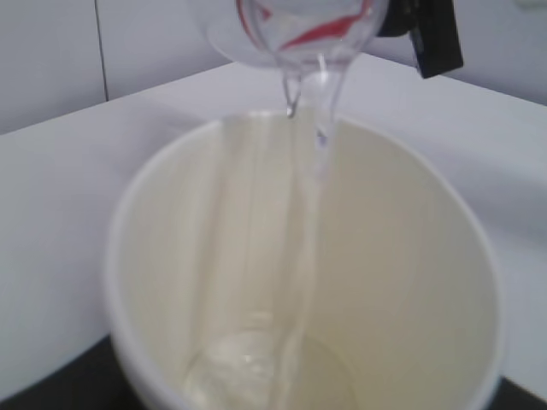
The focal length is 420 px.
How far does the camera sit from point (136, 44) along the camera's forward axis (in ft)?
1.368

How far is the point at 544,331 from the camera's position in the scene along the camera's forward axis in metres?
0.222

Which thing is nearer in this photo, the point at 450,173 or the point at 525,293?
the point at 525,293

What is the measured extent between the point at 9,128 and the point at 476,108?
0.489m

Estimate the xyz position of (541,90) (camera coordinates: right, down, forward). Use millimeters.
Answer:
(339, -128, 537)

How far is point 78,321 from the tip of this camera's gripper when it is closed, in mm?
121

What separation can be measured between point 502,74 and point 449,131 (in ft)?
0.623

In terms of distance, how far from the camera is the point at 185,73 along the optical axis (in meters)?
0.493

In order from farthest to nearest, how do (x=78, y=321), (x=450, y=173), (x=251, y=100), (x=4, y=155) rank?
1. (x=251, y=100)
2. (x=450, y=173)
3. (x=4, y=155)
4. (x=78, y=321)

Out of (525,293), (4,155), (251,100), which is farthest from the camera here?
(251,100)

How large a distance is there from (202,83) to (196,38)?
0.197 feet

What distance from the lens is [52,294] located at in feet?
0.673

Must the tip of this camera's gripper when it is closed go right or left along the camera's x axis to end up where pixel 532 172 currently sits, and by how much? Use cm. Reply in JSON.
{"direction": "right", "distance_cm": 22.9}

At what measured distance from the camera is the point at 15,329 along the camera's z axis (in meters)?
0.187

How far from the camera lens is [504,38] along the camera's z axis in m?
0.536

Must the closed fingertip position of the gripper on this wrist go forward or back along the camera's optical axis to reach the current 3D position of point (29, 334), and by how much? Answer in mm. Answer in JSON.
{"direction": "forward", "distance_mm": 65}

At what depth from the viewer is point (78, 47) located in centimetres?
36.7

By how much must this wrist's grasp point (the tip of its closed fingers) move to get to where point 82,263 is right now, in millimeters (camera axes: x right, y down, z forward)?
(-103, 7, 103)

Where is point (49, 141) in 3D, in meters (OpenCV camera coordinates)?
(-0.172, -0.038, 0.325)

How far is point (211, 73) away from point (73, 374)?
1.509 feet

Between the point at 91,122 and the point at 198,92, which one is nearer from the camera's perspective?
the point at 91,122

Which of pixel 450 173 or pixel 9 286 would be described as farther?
pixel 450 173

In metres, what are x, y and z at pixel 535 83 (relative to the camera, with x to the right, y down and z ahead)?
(0.332, -0.137, 0.537)

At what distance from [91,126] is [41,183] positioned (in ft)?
0.290

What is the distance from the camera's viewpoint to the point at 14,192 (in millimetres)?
267

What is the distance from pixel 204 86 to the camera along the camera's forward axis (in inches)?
18.06

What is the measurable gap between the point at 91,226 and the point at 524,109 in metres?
0.515
